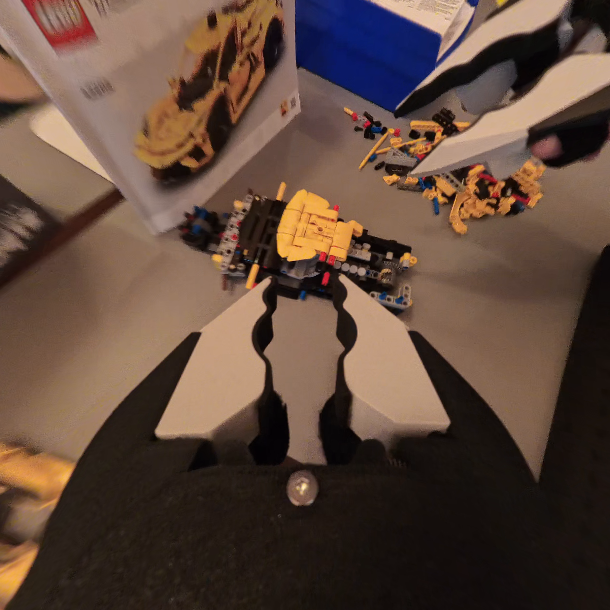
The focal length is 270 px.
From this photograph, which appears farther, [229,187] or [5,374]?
[229,187]

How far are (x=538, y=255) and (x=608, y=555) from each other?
11.63 inches

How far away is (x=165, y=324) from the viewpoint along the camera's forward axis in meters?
0.250

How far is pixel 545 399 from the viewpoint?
0.883ft

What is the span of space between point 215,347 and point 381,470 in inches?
2.35

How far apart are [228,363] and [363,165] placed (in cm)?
35.2

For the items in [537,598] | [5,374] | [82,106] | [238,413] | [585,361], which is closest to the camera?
[537,598]

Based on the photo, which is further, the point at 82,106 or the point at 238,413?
the point at 82,106

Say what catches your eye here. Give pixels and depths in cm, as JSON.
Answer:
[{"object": "half-built brick car chassis", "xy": [300, 239], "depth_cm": 22.5}]

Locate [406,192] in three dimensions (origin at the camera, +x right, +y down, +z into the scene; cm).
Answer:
(13.3, -14.8, 34.5)

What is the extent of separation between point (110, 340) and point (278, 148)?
293 mm

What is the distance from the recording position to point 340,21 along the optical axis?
33.5cm

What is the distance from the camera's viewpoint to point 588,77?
0.430ft

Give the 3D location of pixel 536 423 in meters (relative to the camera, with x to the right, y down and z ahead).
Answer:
(0.228, 0.116, 0.259)

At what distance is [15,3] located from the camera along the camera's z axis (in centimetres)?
12.8

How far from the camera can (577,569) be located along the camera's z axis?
0.202 m

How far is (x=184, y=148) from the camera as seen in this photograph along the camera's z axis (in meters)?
0.244

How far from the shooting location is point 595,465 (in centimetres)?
23.1
